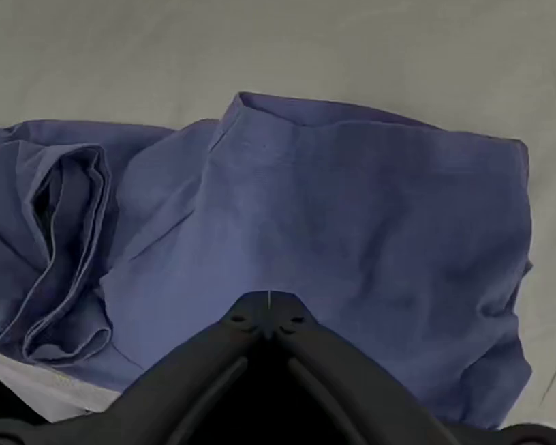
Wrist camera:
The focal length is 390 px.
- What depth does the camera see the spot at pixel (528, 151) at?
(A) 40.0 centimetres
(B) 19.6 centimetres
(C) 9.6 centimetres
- (B)
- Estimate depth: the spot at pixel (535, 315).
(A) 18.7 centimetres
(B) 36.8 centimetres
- (A)
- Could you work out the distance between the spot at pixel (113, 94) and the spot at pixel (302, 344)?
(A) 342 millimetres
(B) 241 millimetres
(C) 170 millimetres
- (B)
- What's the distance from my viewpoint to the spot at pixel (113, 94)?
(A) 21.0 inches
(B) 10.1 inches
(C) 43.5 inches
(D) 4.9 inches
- (B)
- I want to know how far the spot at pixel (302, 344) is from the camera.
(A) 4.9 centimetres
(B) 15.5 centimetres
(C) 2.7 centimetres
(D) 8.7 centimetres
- (D)
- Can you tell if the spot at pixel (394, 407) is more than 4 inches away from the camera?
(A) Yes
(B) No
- (B)
